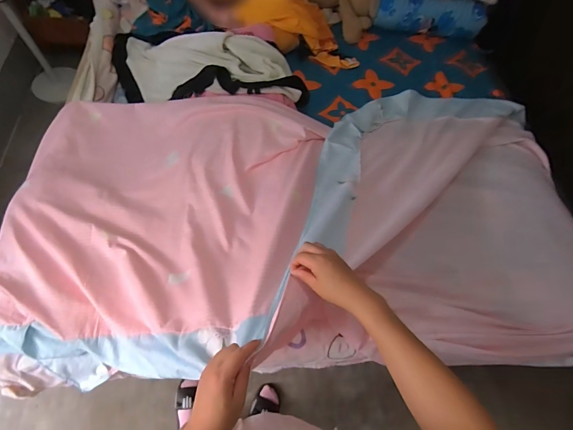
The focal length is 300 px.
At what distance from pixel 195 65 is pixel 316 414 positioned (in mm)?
1384

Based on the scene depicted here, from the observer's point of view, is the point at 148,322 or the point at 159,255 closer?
the point at 148,322

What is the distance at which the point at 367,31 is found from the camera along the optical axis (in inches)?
57.06

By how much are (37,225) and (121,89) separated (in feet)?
2.013

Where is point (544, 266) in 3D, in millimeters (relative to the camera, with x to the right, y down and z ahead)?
(898, 181, 1089)

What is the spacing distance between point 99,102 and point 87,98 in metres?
0.037

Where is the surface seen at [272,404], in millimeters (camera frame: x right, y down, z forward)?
(-58, 743, 1145)

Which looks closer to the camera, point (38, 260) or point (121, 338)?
point (121, 338)

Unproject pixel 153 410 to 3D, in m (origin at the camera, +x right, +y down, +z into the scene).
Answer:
(-0.524, 0.764, 1.112)

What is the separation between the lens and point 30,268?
0.754m

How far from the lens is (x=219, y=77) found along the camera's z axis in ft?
3.342

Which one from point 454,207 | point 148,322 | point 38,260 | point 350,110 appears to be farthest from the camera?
point 350,110

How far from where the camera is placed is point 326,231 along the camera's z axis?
65.2 centimetres

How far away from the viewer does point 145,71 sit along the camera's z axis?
1.135m

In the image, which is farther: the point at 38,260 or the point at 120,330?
the point at 38,260

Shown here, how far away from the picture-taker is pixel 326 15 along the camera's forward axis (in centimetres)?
143.7

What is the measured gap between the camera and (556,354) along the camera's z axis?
1090 millimetres

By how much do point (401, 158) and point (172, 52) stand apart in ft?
2.997

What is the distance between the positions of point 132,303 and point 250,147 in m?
0.542

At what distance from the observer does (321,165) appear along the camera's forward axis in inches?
35.02

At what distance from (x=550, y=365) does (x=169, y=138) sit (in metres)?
1.565

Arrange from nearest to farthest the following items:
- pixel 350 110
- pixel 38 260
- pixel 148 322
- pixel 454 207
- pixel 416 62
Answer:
pixel 148 322 → pixel 38 260 → pixel 454 207 → pixel 350 110 → pixel 416 62

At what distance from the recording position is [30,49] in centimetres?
170.1
